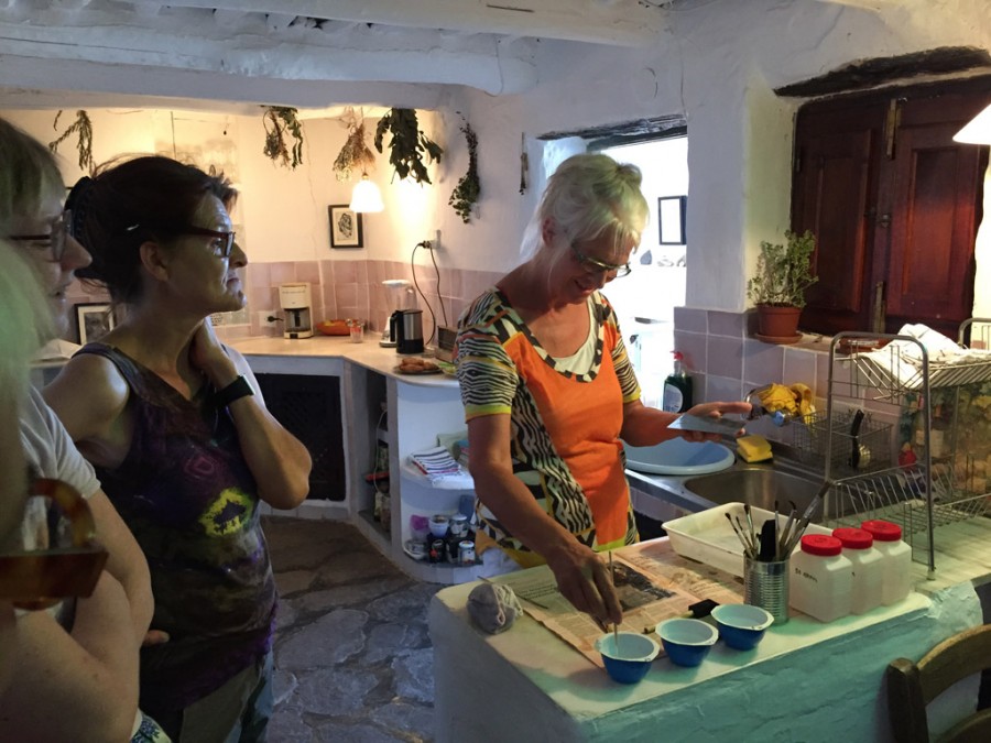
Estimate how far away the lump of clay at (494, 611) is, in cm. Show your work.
Opposite edges: (466, 608), (521, 608)
Real size ≈ 8.5 cm
Apparent size = 521 - 466 = 55 px
Focal length ≈ 780 px
Depth = focal length * real size / apparent size = 780 * 8.5 / 55 = 120.5 cm
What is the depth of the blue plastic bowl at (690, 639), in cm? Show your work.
Opposite edges: (655, 632), (718, 632)
Real size ≈ 8.8 cm
Apparent size = 718 - 655 = 63 px
Depth = focal length * real size / apparent size = 780 * 8.8 / 63 = 109.0 cm
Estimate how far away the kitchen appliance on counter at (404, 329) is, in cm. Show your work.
Opposite edges: (406, 309), (406, 354)
Real size ≈ 23.0 cm
Apparent size = 354 - 309 = 45 px
Depth = focal length * real size / apparent size = 780 * 23.0 / 45 = 398.7 cm
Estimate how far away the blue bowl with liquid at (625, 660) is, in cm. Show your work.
Opposite edges: (597, 648), (660, 648)
Real size ≈ 8.7 cm
Apparent size = 660 - 597 = 63 px
Depth = focal length * real size / apparent size = 780 * 8.7 / 63 = 107.7 cm
